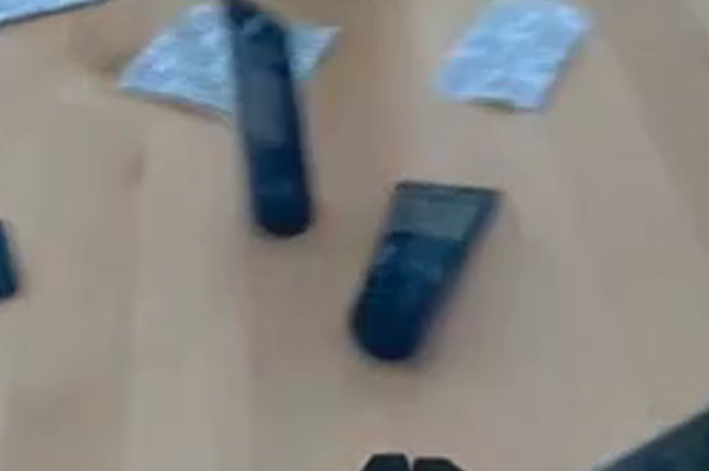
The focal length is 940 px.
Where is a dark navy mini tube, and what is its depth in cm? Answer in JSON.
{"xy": [262, 47], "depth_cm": 34.0}
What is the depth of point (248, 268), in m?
0.389
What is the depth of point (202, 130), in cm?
45.2
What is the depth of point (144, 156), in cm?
44.3
